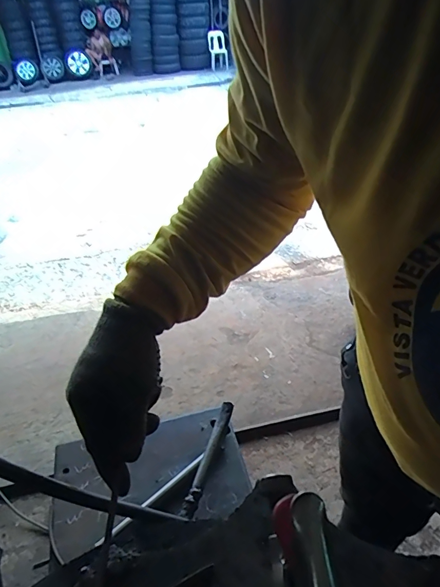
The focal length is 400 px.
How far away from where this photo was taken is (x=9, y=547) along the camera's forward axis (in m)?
1.04

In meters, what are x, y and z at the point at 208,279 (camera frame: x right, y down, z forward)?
(-0.011, -0.013, 0.388)

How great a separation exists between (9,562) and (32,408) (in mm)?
596

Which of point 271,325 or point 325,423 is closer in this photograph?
point 325,423

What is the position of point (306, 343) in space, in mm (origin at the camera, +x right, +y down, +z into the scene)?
(380, 223, 1738)

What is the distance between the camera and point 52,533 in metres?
0.59

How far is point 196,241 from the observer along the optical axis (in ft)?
1.23

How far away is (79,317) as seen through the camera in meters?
2.13

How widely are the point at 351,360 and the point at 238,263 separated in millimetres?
225

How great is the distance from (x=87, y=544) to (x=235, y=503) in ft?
0.78

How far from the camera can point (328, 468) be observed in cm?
119.0

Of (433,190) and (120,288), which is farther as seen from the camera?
(120,288)

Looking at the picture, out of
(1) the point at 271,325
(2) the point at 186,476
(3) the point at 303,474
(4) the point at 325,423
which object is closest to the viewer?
(2) the point at 186,476

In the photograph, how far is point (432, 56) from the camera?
0.587 feet

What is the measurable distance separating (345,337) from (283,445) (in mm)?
668

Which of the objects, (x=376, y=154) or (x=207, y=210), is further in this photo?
(x=207, y=210)

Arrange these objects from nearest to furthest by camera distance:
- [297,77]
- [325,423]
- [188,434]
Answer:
1. [297,77]
2. [188,434]
3. [325,423]

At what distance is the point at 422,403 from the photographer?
0.28 m

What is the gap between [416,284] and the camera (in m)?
0.26

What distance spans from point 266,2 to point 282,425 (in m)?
1.26

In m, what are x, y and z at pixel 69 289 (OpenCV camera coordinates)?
(-0.948, -0.022, 2.471)

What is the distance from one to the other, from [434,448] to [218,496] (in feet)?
1.44

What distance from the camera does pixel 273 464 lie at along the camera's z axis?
1.22m
